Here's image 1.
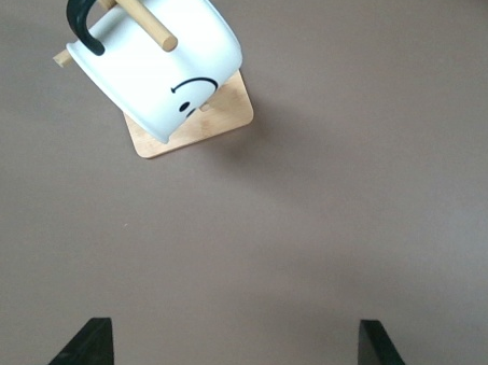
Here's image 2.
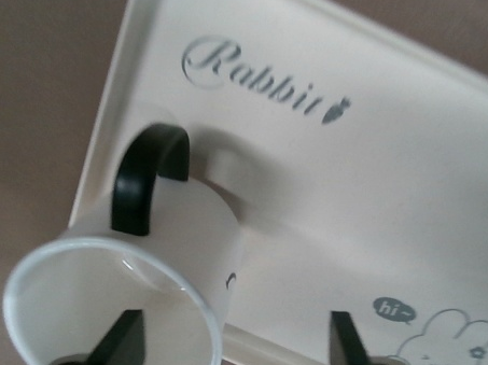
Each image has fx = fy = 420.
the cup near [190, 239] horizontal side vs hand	left
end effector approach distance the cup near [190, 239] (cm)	2
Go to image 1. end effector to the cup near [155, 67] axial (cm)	11
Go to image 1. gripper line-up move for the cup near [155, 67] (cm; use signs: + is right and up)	-6, 13
